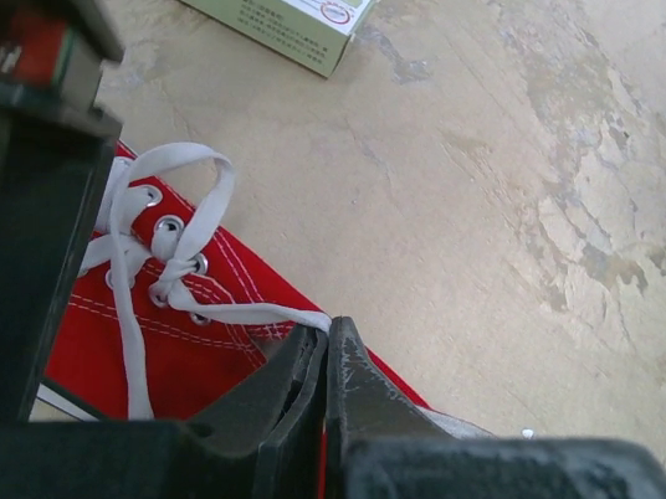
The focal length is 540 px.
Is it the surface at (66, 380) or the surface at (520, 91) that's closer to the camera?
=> It's the surface at (66, 380).
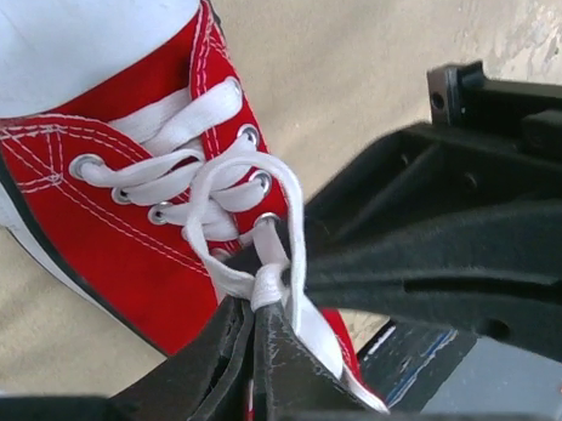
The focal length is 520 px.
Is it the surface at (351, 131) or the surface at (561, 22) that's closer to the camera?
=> It's the surface at (351, 131).
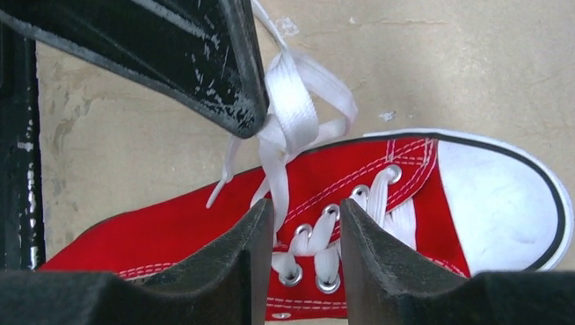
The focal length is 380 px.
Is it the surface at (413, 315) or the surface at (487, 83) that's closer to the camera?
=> It's the surface at (413, 315).
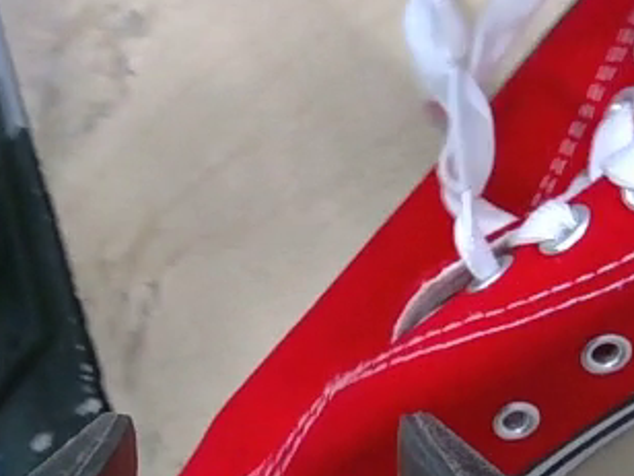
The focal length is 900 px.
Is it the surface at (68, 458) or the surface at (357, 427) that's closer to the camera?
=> It's the surface at (68, 458).
